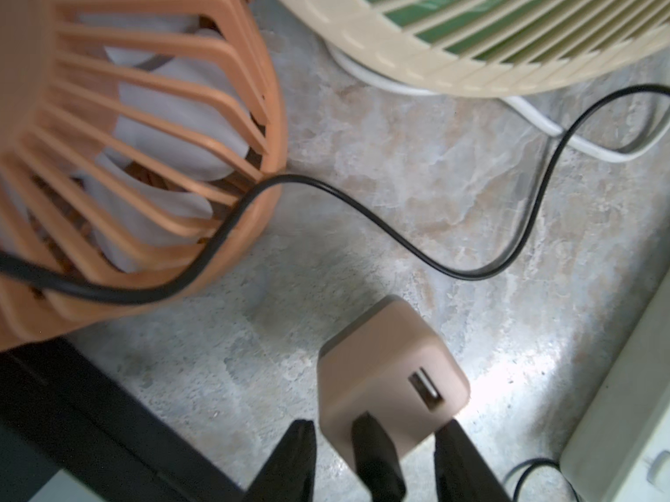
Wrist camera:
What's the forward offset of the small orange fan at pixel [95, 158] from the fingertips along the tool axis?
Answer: Estimated 0.016 meters.
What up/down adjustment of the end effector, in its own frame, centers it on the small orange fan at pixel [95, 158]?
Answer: The gripper should go 0.077 meters up.
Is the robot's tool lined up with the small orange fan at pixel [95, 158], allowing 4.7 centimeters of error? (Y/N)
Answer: N
